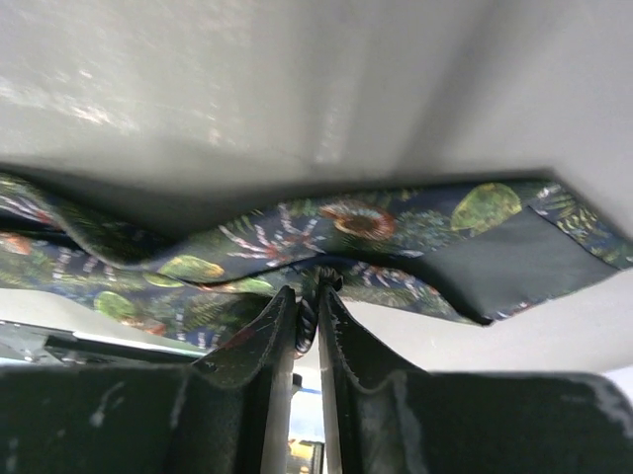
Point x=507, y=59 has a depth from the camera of 7.2 cm.
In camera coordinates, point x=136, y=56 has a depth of 8.0 cm.
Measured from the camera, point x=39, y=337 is 29.0 cm away.
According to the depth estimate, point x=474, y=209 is 10.6 cm from the camera.
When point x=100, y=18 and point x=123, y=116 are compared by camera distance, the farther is point x=123, y=116.
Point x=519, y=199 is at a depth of 10.1 cm.
